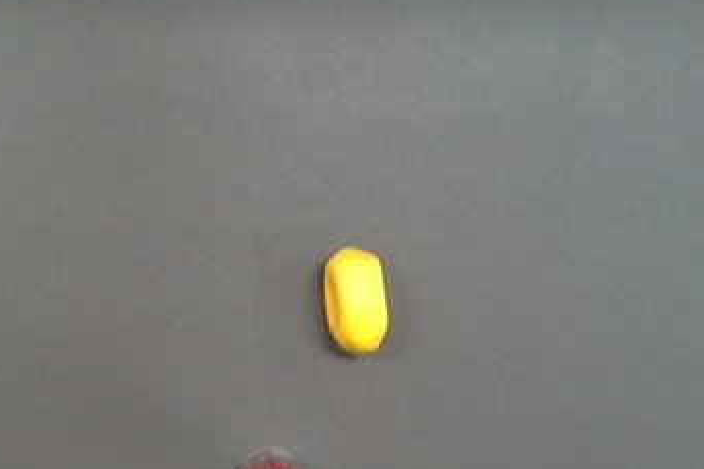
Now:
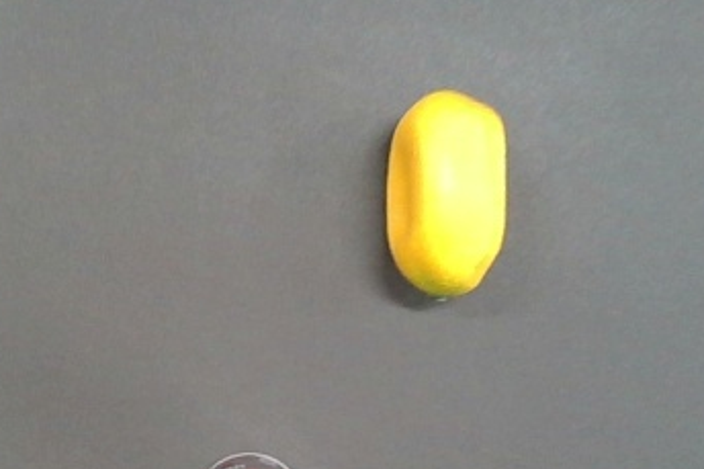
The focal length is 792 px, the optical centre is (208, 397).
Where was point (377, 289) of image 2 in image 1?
[326, 351]
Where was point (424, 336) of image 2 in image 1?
[354, 374]
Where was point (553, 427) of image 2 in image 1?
[432, 415]
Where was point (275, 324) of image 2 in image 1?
[272, 376]
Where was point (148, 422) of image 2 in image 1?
[207, 437]
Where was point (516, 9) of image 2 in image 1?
[383, 194]
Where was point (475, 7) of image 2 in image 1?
[361, 195]
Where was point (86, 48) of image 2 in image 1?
[153, 238]
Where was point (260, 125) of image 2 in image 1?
[252, 270]
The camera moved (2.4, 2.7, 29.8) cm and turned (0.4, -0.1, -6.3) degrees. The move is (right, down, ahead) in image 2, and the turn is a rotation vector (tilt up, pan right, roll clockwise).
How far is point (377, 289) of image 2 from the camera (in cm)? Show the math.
Same point in image 1: (326, 351)
Lens distortion: small
Without the rotation = (326, 351) rotated by (-0.4, 0.1, 6.3) degrees = (331, 370)
Parallax in y = 370 - 289 = 81 px
Pixels from centre = 370 - 397 = -27 px
Depth = (focal length * move down - pixels from centre * move ahead) / parallax = (792 * 2.7 - (-27) * 29.8) / 81 = (2138.4 - (-804.6)) / 81 = 2943 / 81 = 36.3 cm
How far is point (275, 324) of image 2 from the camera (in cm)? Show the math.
Same point in image 1: (272, 376)
Lens distortion: small
Without the rotation = (272, 376) rotated by (-0.4, 0.1, 6.3) degrees = (275, 389)
Parallax in y = 389 - 324 = 65 px
Pixels from centre = 389 - 397 = -8 px
Depth = (focal length * move down - pixels from centre * move ahead) / parallax = (792 * 2.7 - (-8) * 29.8) / 65 = (2138.4 - (-238.4)) / 65 = 2376.8 / 65 = 36.6 cm
